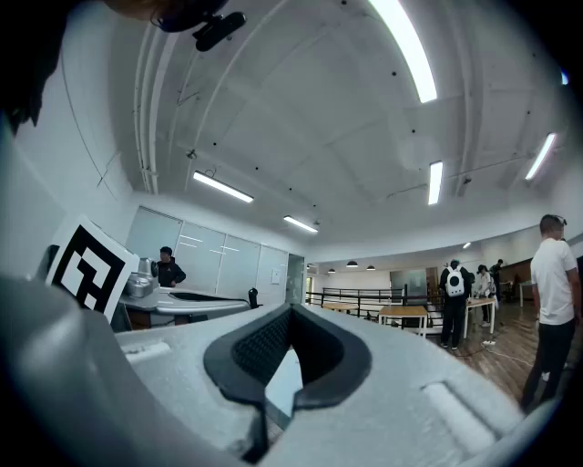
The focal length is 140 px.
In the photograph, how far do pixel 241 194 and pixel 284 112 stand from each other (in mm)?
1633

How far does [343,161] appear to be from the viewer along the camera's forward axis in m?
2.589

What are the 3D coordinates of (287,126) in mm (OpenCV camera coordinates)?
(-96, -1874, 2003)

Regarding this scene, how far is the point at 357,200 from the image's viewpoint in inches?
147.81

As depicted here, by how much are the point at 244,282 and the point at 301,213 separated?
2.829 metres

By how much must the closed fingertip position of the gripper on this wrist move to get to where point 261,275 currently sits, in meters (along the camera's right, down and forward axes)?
(-0.896, 1.143, 3.727)

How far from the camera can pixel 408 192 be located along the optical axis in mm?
2954

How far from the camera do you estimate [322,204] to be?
4226mm

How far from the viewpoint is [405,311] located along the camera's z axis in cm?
226.4

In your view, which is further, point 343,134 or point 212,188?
point 212,188

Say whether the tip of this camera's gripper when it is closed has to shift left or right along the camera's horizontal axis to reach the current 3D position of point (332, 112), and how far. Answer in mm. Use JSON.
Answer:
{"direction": "right", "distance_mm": 616}

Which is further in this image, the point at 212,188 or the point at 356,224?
the point at 356,224

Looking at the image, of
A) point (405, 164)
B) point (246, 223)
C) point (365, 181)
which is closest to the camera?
point (405, 164)

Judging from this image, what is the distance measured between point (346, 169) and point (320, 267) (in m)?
5.537

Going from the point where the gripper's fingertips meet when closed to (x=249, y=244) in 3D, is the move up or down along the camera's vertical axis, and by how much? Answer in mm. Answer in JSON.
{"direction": "down", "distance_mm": 234}

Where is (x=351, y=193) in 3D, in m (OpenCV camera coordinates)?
(1.607, -1.131, 3.530)

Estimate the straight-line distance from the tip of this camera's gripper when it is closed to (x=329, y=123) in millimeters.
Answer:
2656

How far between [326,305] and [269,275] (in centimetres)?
186.3

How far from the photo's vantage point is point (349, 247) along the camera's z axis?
14.442 ft

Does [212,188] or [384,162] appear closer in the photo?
[384,162]

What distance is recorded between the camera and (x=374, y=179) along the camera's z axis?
2.859 m

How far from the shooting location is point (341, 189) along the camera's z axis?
3.434 metres

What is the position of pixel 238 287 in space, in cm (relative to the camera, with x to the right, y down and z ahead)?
(-141.6, 137.1, 327.4)

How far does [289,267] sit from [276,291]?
1.007 meters

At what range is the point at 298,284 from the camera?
4.870 meters

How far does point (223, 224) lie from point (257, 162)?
177.2 cm

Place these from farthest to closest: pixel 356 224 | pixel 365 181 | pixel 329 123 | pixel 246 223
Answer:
pixel 356 224 > pixel 246 223 > pixel 365 181 > pixel 329 123
